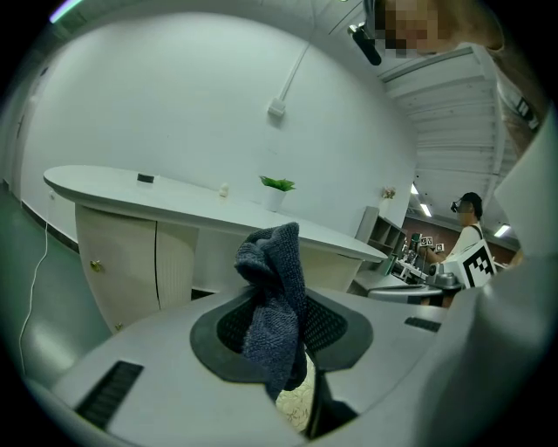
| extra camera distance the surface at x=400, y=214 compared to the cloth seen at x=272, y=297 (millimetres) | 1233 |
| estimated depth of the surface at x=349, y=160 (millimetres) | 865 |
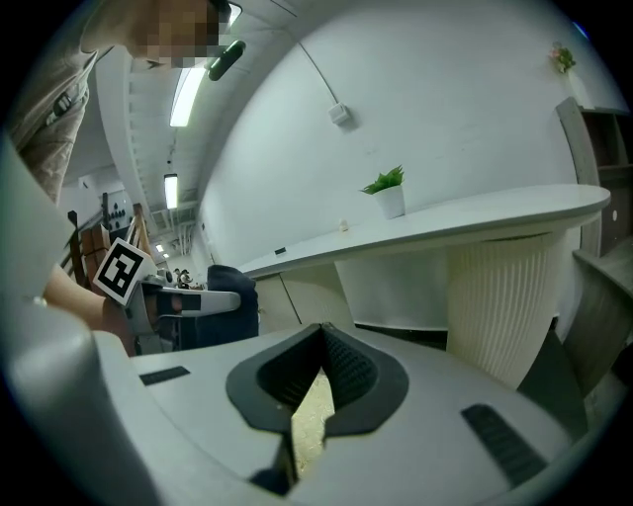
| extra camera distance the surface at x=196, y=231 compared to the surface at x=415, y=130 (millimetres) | 2664 |
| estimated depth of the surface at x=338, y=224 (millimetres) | 818 |
